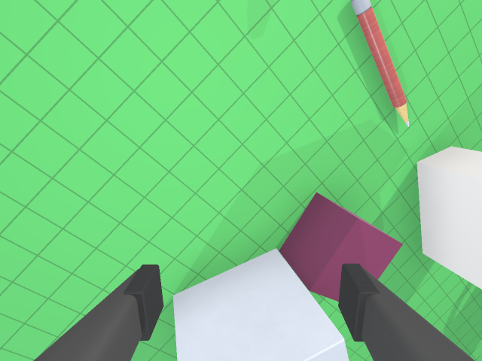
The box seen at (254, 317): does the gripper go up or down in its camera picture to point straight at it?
Down.
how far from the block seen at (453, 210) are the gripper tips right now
232 mm.
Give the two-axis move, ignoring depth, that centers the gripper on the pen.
Right 100 mm; up 105 mm.
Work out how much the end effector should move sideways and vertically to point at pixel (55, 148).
Left 123 mm; up 42 mm.
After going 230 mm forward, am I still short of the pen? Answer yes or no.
No.
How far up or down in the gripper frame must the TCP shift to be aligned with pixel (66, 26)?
Up 112 mm.
